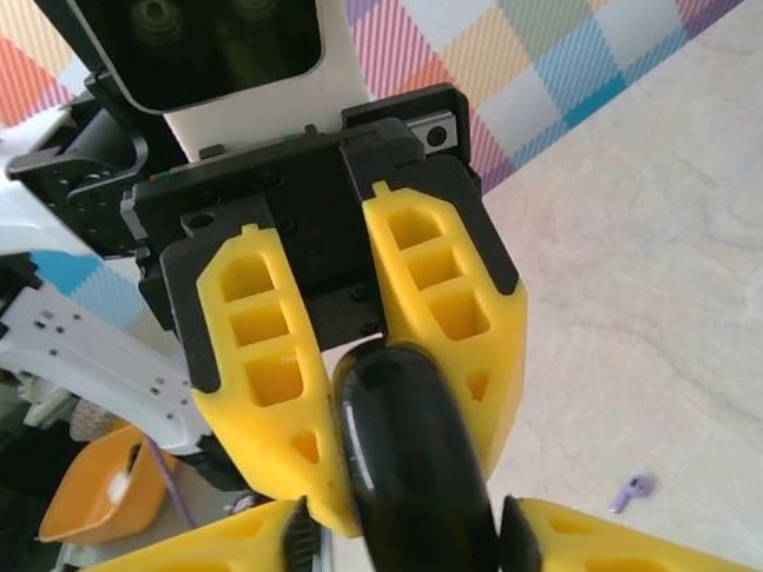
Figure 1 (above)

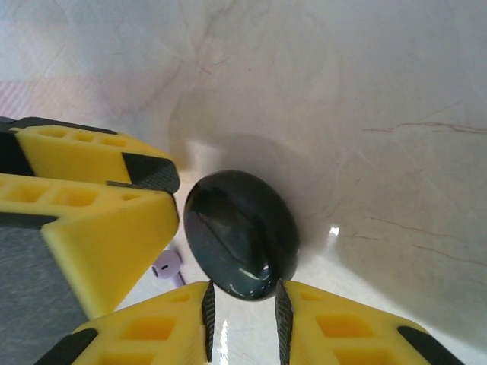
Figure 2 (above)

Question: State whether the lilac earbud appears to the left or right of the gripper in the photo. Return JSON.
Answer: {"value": "left"}

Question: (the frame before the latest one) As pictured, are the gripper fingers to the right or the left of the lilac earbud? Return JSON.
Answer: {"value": "left"}

